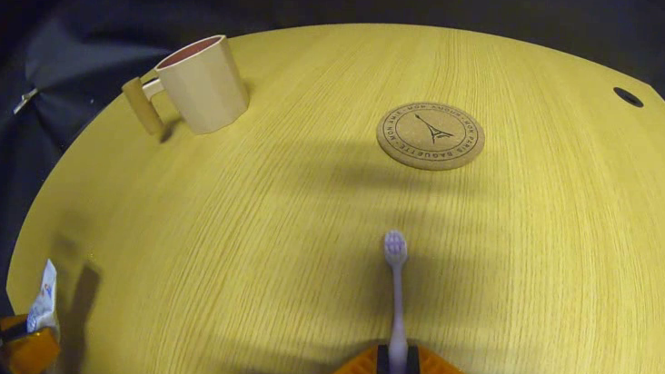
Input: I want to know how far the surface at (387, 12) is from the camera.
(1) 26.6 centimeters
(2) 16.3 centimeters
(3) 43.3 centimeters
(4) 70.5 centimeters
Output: (3)
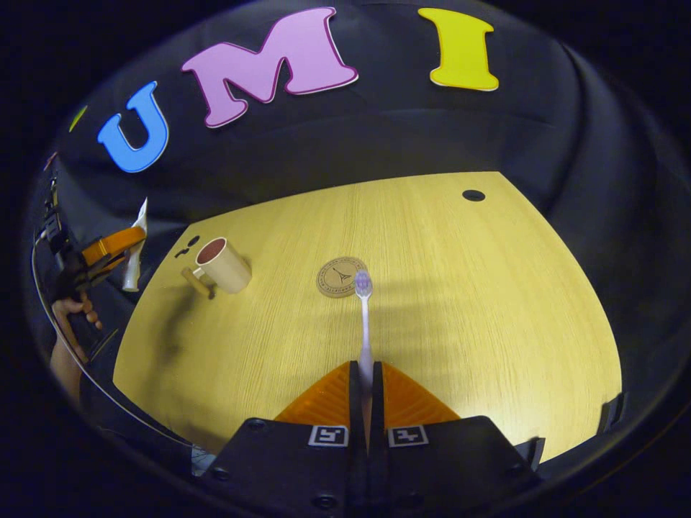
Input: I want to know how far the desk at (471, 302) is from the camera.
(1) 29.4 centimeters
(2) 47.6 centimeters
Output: (1)
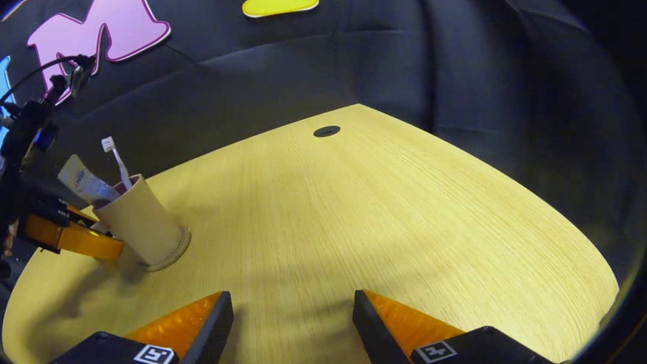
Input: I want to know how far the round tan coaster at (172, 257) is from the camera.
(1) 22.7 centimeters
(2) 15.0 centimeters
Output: (1)
